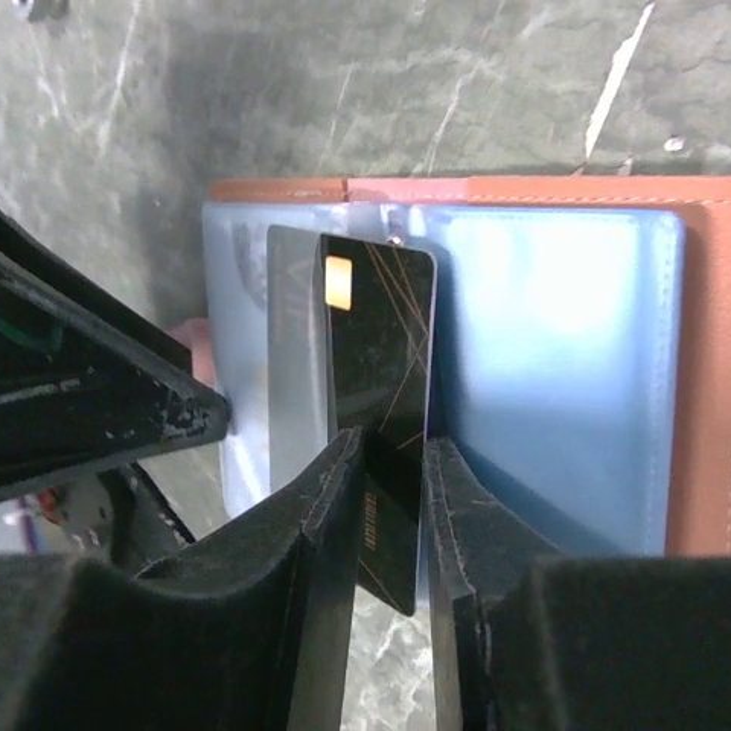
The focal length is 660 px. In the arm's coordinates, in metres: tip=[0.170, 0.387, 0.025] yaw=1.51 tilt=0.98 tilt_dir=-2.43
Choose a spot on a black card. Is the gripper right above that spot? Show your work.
Black card: pixel (378, 328)
Where the gripper would land: (393, 445)
Error right in the picture ≈ -0.002 m
Error up in the picture ≈ 0.027 m
Picture right, in the arm's axes = (cos(yaw), sin(yaw)) = (cos(1.51), sin(1.51)) = (0.061, 0.998)
Picture up, in the arm's axes = (-sin(yaw), cos(yaw)) = (-0.998, 0.061)
Move = error right × picture right + error up × picture up = -0.002 × (0.061, 0.998) + 0.027 × (-0.998, 0.061) = (-0.027, 0.000) m
Target = tip + move = (0.170, 0.387) + (-0.027, 0.000) = (0.143, 0.387) m
Distance to move = √((-0.027)² + 0.000²) = 0.027 m
Lined up (within 0.02 m)? 0.027 ≥ 0.02, so no
